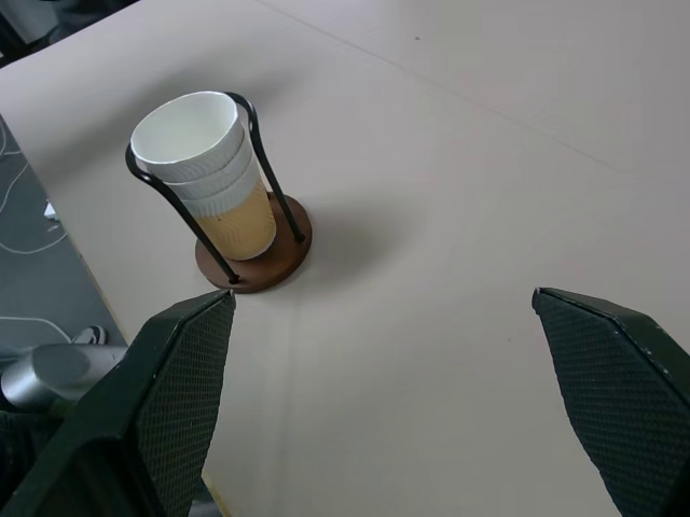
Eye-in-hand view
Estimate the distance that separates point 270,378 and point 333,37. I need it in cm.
43.7

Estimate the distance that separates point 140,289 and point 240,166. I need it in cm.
16.7

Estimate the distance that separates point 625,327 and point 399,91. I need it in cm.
42.9

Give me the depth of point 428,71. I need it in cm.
46.7

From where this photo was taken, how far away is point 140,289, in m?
0.366

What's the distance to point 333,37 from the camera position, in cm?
53.7

